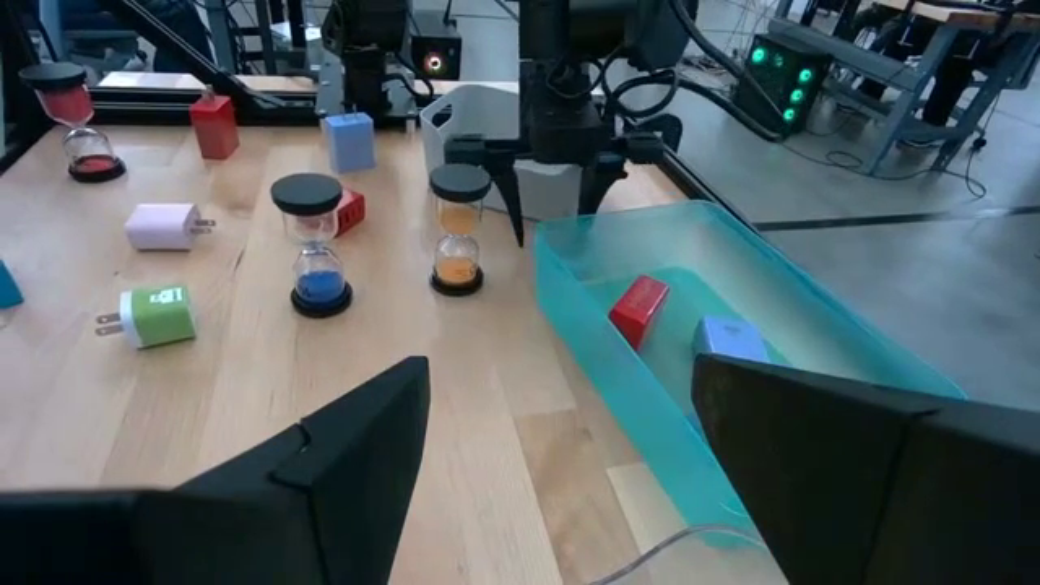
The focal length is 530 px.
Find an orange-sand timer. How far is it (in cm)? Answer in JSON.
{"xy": [460, 181], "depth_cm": 39.4}
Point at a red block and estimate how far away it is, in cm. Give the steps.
Position in the image: (637, 307)
Edge pixels: (619, 299), (654, 319)
Span in the image = √((654 − 619)² + (319 − 299)²) = 40 px
True span ≈ 2.9 cm
Distance from the camera = focal length × true span / span in the image = 530 × 2.9 / 40 = 38.4 cm
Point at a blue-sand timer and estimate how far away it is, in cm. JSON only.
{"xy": [309, 192], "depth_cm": 35.4}
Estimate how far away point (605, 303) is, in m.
0.457
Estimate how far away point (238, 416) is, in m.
0.327
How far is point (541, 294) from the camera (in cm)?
43.1
